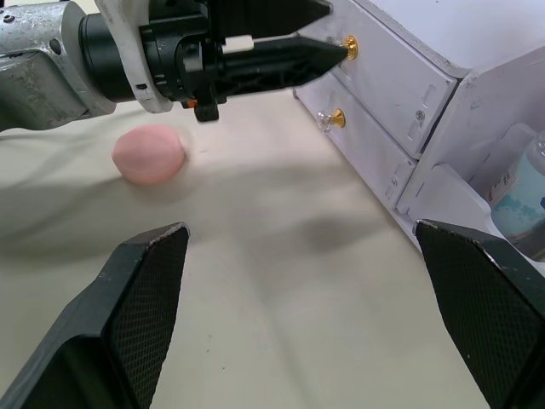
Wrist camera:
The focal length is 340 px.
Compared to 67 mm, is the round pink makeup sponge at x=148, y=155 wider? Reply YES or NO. NO.
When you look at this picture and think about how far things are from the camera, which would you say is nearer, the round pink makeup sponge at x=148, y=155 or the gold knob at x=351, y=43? The gold knob is in front.
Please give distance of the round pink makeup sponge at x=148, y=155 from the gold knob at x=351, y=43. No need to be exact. The distance is about 17 cm.
